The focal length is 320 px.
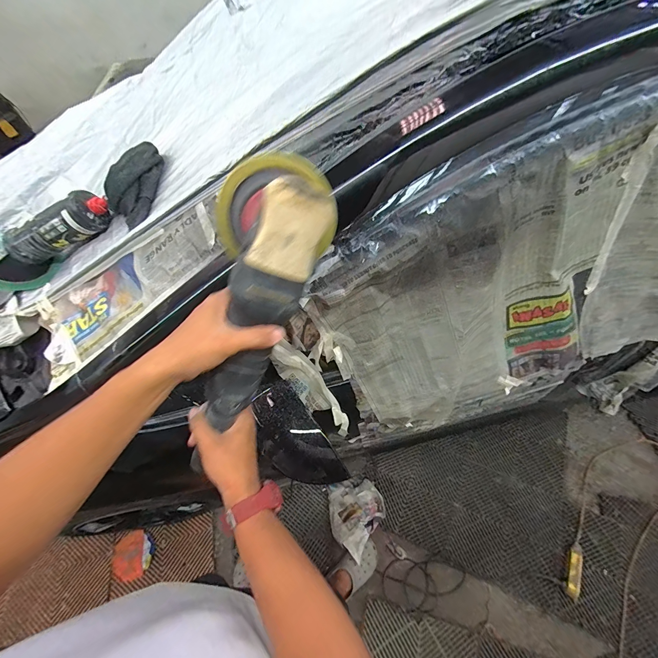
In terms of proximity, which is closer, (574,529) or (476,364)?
(476,364)

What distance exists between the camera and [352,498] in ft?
4.392

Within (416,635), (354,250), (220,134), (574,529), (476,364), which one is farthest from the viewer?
(574,529)

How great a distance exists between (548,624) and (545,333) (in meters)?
1.212

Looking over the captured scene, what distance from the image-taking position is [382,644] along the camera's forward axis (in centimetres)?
113.8

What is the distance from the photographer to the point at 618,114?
0.418m

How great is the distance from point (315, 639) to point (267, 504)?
0.141 metres

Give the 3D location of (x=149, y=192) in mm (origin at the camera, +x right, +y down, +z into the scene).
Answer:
(-344, -262, 607)

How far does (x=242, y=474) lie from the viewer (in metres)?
0.414

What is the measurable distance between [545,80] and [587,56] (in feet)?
0.193

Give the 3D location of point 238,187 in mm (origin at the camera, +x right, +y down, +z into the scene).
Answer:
(-111, -174, 389)

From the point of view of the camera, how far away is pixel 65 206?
0.617 m

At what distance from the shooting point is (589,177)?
0.454m

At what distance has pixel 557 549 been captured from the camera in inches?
48.80

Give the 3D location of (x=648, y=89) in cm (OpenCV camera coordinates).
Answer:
(41.7, -31.2, 41.2)

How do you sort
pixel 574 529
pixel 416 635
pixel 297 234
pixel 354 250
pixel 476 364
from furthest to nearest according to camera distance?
pixel 574 529 → pixel 416 635 → pixel 476 364 → pixel 354 250 → pixel 297 234

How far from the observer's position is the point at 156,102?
32.87 inches

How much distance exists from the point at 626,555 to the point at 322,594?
1.562 meters

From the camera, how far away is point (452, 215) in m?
0.454

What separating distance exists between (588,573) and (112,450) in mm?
1708

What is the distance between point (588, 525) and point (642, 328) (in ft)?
3.461

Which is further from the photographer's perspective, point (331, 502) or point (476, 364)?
point (331, 502)

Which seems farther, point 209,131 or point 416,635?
point 416,635
